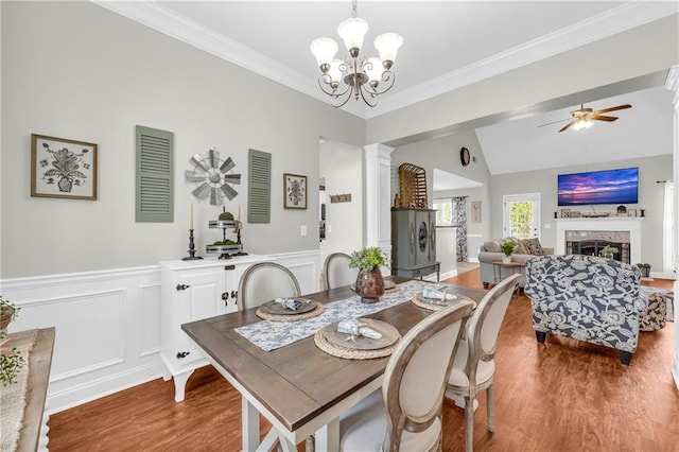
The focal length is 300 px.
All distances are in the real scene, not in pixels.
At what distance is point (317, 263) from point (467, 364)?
230cm

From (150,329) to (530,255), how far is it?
6.02 meters

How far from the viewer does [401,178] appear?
516cm

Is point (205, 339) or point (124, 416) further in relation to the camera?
point (124, 416)

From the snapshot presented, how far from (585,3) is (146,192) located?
12.1 feet

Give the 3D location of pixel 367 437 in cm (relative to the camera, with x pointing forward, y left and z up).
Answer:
(109, -10, -78)

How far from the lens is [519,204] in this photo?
27.7ft

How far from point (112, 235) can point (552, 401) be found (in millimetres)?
3342

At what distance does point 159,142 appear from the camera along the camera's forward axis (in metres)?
2.35

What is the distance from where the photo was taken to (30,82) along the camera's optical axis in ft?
6.08

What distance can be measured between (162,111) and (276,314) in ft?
6.33

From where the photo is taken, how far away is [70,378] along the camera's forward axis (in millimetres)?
1976

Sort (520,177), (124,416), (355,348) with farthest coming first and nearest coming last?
(520,177) → (124,416) → (355,348)

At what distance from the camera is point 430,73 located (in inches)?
129

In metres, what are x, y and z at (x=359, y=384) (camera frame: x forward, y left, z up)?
(0.97, -0.06, -0.52)

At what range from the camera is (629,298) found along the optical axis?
99.1 inches

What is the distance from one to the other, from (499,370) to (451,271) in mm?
4343

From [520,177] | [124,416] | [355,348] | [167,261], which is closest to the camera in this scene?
[355,348]

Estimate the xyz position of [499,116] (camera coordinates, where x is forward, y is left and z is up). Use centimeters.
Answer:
(307, -166, 114)

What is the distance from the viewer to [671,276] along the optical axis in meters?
6.28

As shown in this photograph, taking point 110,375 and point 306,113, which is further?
point 306,113

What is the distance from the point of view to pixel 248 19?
7.98 feet
